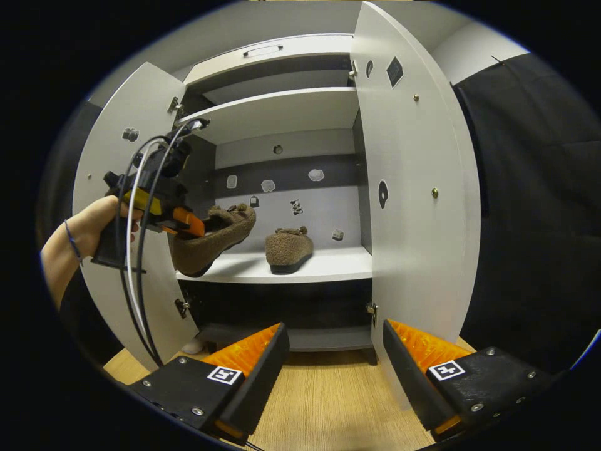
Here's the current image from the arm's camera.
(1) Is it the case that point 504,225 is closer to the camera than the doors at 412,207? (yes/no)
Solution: no
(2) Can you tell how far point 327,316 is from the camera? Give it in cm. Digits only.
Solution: 57
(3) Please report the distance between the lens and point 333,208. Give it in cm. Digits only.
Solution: 67
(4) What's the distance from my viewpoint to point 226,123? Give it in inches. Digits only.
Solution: 21
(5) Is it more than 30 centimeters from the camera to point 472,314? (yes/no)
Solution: yes
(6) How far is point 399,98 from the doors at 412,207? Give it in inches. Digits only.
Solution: 6
